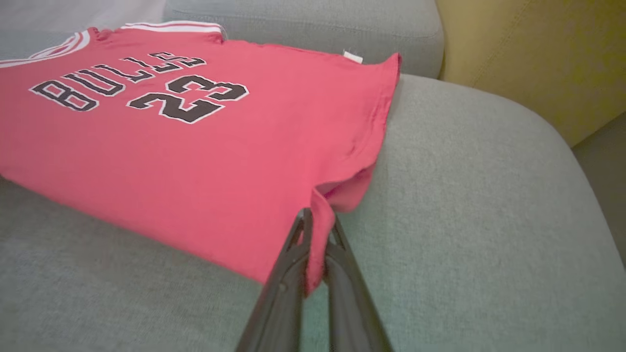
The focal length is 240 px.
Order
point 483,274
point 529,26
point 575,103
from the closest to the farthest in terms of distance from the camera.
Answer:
point 483,274 → point 529,26 → point 575,103

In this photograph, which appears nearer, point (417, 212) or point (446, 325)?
point (446, 325)

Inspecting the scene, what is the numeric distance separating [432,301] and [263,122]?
0.192 m

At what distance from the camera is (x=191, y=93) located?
8.93 inches

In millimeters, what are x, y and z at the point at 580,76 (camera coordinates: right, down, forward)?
(411, -184, 345)

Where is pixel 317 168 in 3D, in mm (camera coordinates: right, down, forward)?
(3, -19, 175)

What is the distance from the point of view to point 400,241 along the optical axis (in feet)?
0.606

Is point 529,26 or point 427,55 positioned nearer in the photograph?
point 529,26

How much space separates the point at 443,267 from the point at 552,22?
1.271ft

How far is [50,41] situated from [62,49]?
0.225ft

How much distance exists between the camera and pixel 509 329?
16.4cm

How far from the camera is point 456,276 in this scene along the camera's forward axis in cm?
17.7

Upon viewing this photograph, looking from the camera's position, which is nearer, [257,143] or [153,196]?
[153,196]

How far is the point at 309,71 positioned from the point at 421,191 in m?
0.180

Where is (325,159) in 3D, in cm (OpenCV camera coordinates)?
(0.9, -2.8, 18.3)

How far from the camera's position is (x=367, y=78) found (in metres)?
0.273

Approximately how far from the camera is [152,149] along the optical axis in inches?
7.12

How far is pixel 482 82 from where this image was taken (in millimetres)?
404

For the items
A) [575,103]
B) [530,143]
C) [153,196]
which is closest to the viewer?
[153,196]

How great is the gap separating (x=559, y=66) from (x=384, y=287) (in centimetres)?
44.9

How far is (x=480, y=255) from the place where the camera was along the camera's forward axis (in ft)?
0.612

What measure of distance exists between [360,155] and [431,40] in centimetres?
40.6

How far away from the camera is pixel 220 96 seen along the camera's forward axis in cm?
22.8
